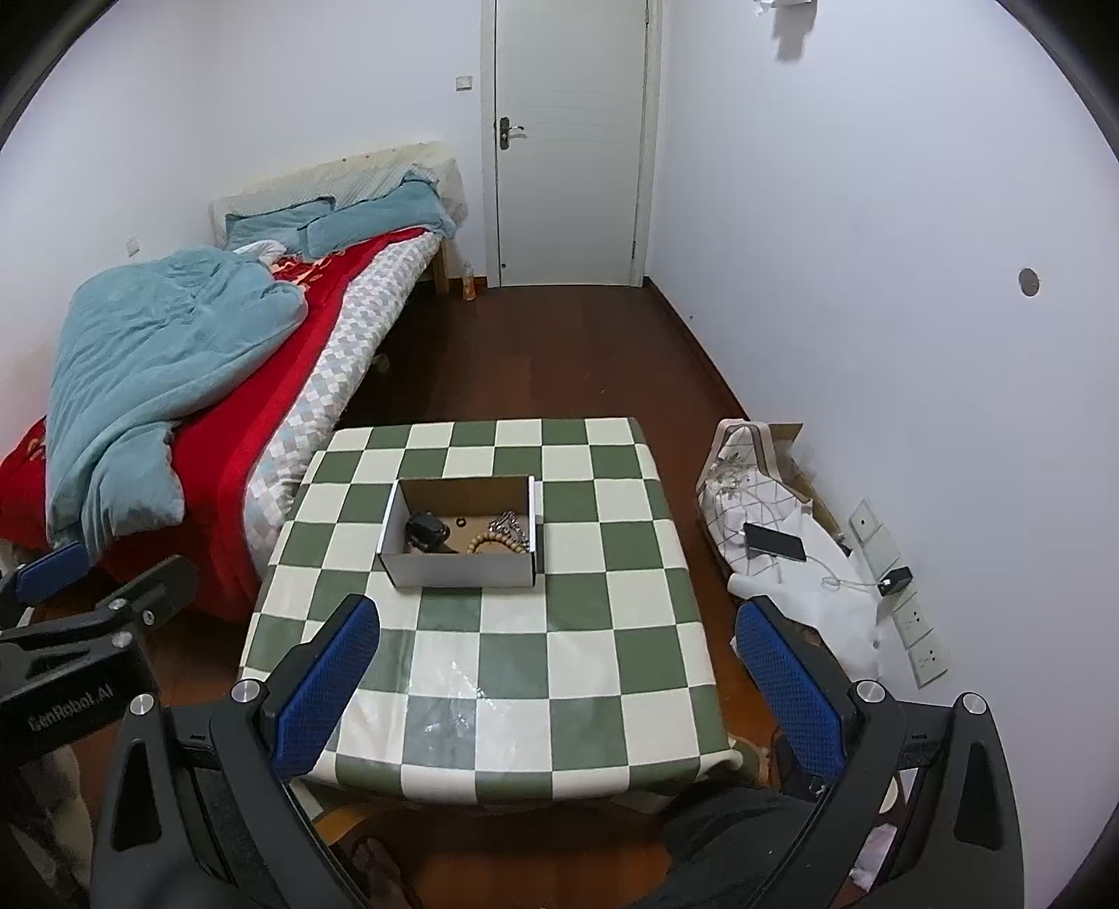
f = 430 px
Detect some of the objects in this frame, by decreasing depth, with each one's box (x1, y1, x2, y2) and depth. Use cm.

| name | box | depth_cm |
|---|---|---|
| blue pillow | [300, 179, 456, 261] | 170.3 |
| blue pillow | [226, 197, 335, 252] | 169.2 |
| white bag | [697, 420, 879, 680] | 95.8 |
| black smartphone | [743, 522, 807, 562] | 83.7 |
| white wall socket | [849, 499, 881, 544] | 78.7 |
| white wall socket | [862, 525, 901, 581] | 72.1 |
| black charger | [877, 566, 913, 596] | 62.2 |
| white wall socket | [893, 592, 932, 649] | 60.4 |
| bed | [0, 143, 466, 620] | 57.0 |
| silver metal chain | [488, 511, 528, 547] | 56.6 |
| gray cardboard box | [376, 476, 537, 588] | 56.1 |

